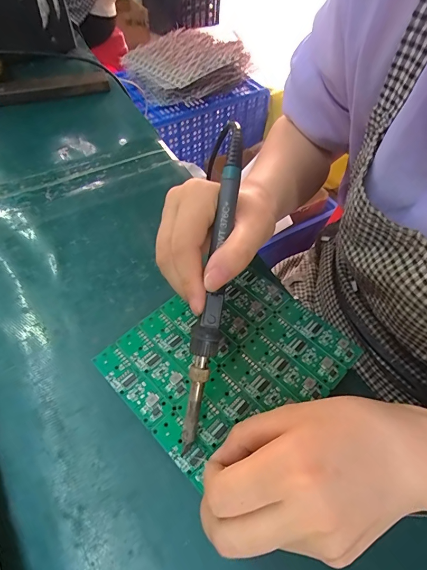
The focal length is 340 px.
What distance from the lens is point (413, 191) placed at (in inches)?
9.16

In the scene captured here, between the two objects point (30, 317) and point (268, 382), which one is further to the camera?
point (30, 317)

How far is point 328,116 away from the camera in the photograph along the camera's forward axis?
1.048ft

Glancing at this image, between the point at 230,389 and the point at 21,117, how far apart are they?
0.455 meters

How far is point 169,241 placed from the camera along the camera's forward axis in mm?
209

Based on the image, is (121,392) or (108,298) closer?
(121,392)

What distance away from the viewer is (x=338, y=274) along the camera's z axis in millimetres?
372

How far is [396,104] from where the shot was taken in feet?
0.780

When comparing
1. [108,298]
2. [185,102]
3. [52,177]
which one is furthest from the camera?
[185,102]

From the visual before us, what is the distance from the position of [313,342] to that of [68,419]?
18.6cm

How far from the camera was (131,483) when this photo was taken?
214 mm

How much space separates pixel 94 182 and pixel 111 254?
107 mm

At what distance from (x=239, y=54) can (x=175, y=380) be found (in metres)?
1.177

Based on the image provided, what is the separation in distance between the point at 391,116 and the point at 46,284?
12.12 inches

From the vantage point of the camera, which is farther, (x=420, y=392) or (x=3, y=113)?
(x=3, y=113)

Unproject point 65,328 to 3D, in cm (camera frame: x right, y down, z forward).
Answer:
(-12.0, 3.5, 27.4)

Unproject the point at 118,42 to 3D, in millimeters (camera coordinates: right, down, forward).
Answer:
(-357, -913, 1273)

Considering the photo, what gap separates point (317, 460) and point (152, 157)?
0.367 meters

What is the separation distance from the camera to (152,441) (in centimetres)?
22.6

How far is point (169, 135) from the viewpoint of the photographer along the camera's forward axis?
108.6cm

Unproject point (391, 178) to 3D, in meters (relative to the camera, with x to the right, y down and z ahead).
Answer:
(0.125, -0.074, 0.236)

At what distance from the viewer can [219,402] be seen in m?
0.234

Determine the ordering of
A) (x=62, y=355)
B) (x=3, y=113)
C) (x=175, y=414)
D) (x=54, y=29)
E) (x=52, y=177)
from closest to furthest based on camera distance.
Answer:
(x=175, y=414), (x=62, y=355), (x=52, y=177), (x=3, y=113), (x=54, y=29)
